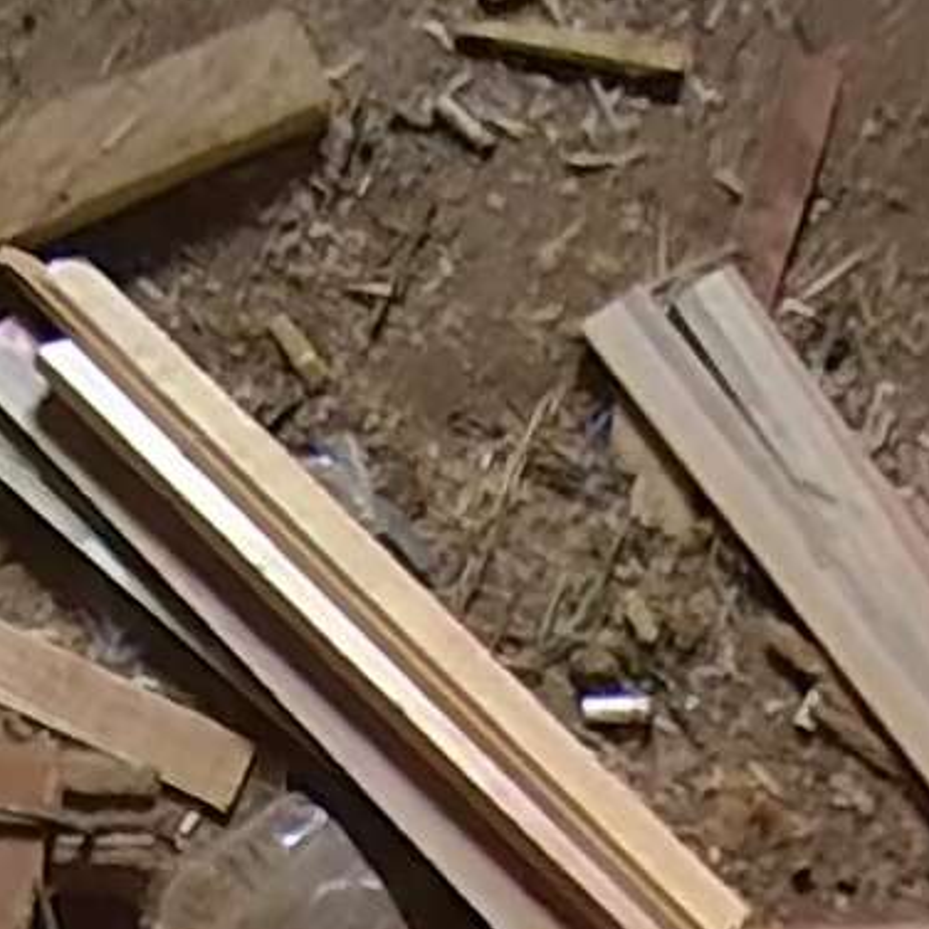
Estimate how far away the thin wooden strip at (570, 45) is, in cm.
75.4
